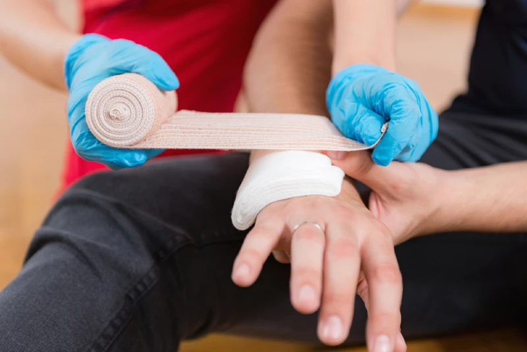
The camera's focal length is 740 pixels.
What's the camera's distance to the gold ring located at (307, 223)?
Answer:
~21.5 inches
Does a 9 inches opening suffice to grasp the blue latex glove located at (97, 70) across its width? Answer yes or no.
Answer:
yes
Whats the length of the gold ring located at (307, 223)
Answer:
~0.8 inches
